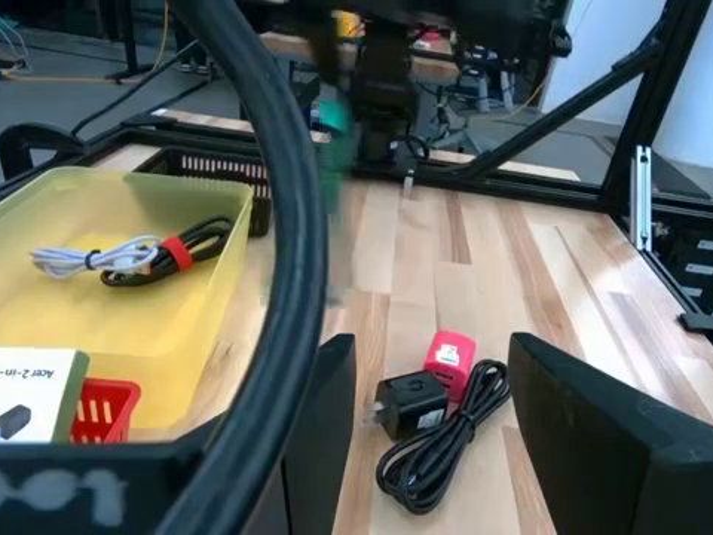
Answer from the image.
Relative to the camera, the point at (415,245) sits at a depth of 0.558 m.
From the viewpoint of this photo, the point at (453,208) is 0.663 m away.
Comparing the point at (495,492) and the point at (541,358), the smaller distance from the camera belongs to the point at (541,358).
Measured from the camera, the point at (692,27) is 0.568 m away.
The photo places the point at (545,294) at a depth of 0.494 m.
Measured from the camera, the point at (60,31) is 4.753 m away.
